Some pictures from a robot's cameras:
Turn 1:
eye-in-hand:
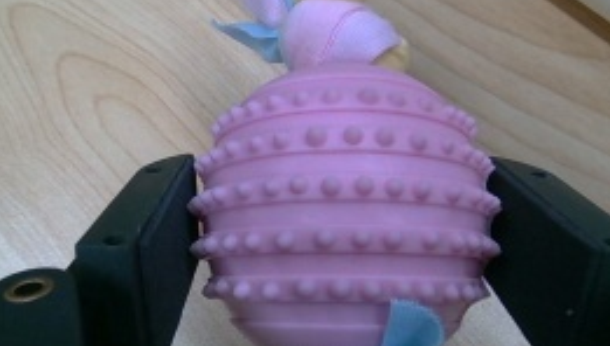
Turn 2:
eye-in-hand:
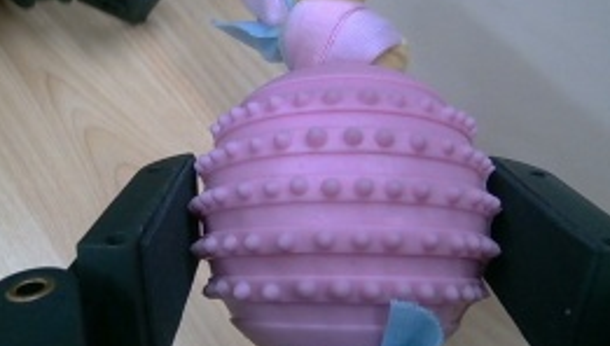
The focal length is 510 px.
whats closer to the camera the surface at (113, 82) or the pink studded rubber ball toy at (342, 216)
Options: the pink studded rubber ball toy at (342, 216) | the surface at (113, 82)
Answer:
the pink studded rubber ball toy at (342, 216)
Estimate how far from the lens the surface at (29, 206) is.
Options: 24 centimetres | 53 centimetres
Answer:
24 centimetres
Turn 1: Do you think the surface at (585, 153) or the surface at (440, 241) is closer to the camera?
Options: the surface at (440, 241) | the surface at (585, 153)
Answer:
the surface at (440, 241)
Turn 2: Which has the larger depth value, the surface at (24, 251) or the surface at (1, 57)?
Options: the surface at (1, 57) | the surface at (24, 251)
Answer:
the surface at (1, 57)
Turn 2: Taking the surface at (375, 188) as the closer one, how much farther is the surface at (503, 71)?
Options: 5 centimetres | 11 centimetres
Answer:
11 centimetres
